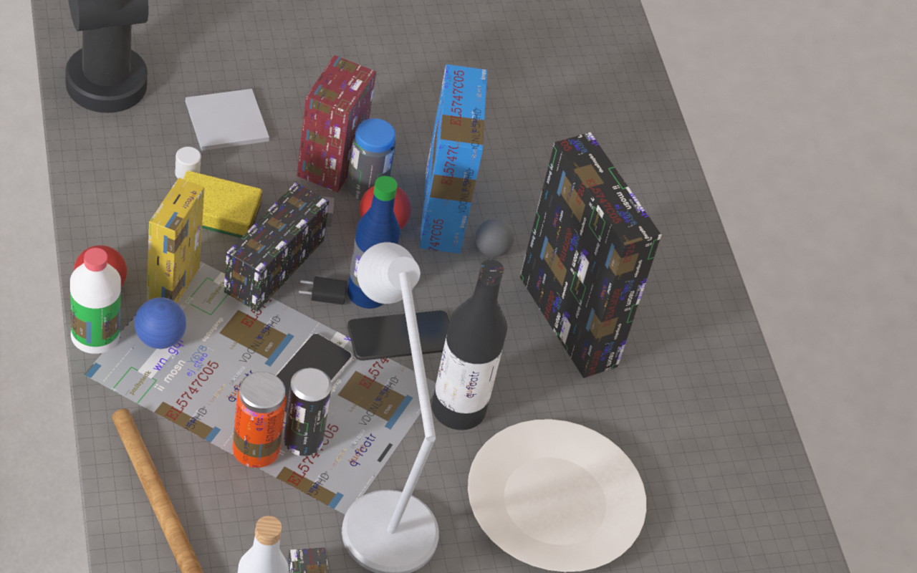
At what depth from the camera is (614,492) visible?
2.710m

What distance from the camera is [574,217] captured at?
107.28 inches

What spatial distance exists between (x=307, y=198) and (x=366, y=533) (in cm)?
52.2

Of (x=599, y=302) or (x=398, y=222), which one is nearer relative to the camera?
(x=599, y=302)

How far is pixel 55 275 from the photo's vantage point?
384.9 centimetres

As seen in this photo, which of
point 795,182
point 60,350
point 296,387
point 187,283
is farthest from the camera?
point 795,182

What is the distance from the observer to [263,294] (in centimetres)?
281.6

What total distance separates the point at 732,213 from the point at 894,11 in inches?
32.11

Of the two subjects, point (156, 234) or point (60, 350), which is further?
point (60, 350)

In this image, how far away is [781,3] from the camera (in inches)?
182.84

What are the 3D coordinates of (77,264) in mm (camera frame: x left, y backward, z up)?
(525, -2774, 30)

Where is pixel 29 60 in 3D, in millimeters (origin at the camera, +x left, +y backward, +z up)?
(893, -4198, 471)

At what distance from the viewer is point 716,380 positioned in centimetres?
286.8

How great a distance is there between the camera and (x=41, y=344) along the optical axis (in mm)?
3742

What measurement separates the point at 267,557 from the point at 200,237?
1.981 ft

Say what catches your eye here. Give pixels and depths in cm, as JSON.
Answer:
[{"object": "jar", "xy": [370, 155], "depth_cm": 290.9}, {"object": "box", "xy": [334, 122], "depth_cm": 288.7}]

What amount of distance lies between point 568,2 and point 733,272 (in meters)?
0.601

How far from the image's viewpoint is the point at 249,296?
2.814 meters
